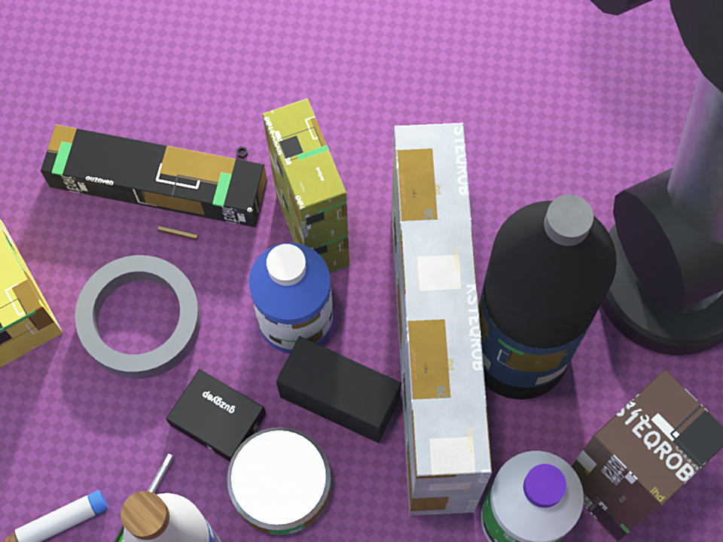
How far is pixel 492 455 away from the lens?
1107 mm

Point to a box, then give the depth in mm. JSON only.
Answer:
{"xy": [645, 455], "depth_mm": 927}

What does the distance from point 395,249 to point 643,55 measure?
31.9cm

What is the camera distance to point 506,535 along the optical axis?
1001 mm

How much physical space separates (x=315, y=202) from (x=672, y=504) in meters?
0.396

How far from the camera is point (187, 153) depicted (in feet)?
3.815

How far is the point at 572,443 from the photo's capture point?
3.641ft

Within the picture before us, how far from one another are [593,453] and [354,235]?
325 mm

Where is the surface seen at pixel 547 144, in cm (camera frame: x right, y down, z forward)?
(17.2, -11.8, 120.6)

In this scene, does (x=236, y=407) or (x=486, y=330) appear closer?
(x=486, y=330)

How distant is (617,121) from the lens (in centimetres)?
121.3

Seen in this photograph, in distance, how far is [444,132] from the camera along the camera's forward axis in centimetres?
101.8

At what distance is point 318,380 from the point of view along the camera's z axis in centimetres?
107.2

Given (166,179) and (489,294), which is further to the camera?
(166,179)

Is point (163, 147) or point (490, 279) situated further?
point (163, 147)

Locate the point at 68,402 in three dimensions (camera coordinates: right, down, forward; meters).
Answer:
(-0.254, 0.114, 1.125)

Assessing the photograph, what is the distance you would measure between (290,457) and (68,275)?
0.270 m

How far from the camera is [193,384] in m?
1.103
